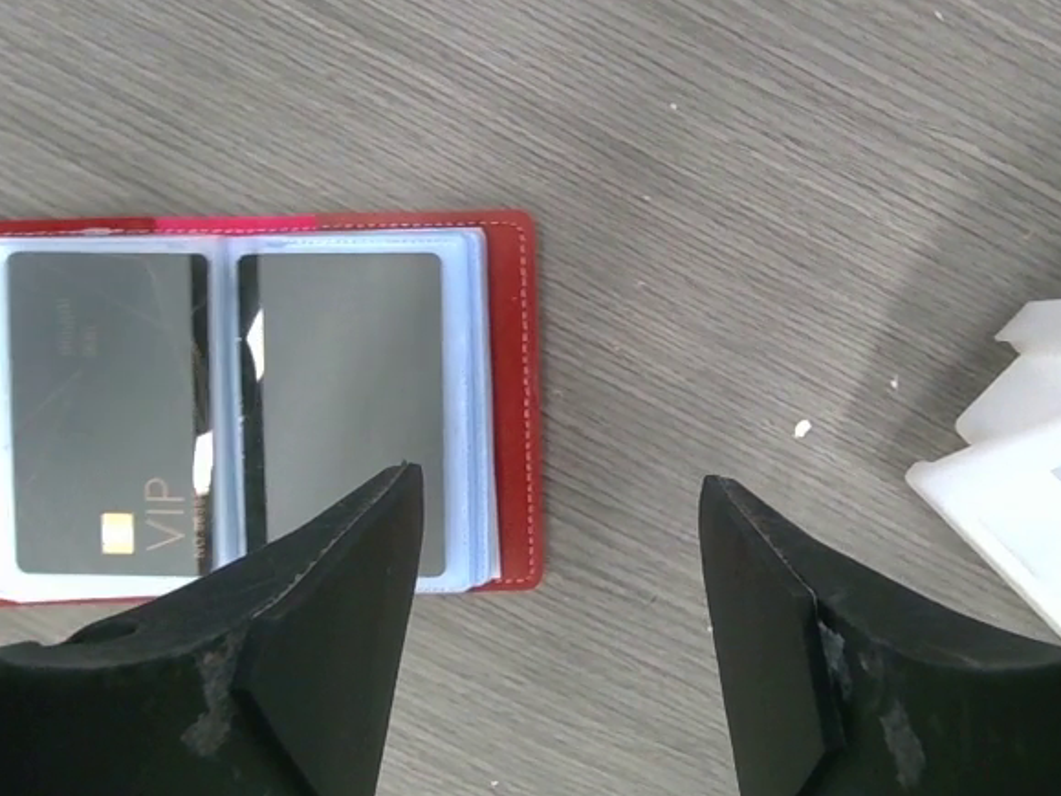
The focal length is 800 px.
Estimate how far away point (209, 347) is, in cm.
20.8
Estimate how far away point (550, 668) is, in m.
0.23
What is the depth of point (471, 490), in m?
0.21
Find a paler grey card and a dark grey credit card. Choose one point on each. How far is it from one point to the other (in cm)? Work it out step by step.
Paler grey card: pixel (339, 309), depth: about 20.9 cm
Dark grey credit card: pixel (109, 309), depth: about 20.7 cm
Offset in the image plane: about 6.0 cm
Depth offset = 20.9 - 20.7 = 0.2 cm
Distance = sqrt(offset in the image plane^2 + depth offset^2) = sqrt(6.0^2 + 0.2^2) = 6.0 cm
